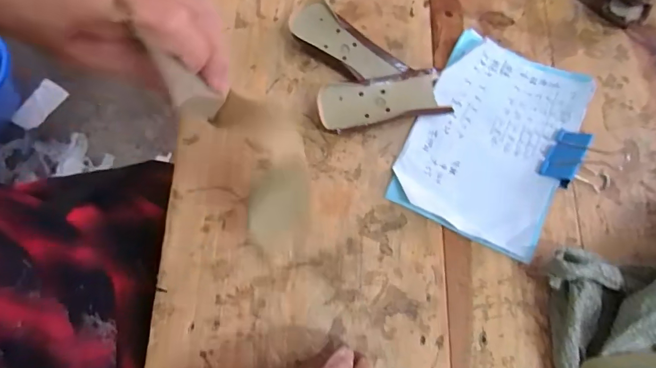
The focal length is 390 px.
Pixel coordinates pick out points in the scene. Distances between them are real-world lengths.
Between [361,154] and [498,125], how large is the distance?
0.131 m

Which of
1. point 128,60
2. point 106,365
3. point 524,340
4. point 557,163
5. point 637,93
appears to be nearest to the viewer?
point 128,60

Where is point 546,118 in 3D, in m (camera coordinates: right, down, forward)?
(0.205, -0.061, 0.361)

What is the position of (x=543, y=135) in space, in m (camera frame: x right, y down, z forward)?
(0.199, -0.045, 0.357)

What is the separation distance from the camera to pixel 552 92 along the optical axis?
368 millimetres

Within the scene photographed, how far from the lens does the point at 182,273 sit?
31.5 centimetres

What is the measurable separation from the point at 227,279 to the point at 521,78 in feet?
1.086

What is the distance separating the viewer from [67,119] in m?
1.116

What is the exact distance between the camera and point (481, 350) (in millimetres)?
305

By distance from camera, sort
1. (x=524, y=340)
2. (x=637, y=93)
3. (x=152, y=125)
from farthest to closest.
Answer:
1. (x=152, y=125)
2. (x=637, y=93)
3. (x=524, y=340)

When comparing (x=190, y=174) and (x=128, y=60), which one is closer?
(x=128, y=60)

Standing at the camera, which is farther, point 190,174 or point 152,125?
point 152,125

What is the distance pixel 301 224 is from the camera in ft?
1.082

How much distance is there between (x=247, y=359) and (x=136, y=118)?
1032 mm

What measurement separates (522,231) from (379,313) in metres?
0.140

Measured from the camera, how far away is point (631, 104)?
0.371m

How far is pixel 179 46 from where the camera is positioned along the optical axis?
184mm

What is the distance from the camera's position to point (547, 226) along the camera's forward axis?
33.6cm

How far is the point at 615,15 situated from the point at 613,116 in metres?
0.108

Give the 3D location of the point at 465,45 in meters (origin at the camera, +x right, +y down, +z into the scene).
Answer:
(0.134, -0.135, 0.377)

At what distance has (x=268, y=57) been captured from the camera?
37.0 cm

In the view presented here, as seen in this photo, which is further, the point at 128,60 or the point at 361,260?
the point at 361,260

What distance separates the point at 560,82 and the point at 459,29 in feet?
0.358
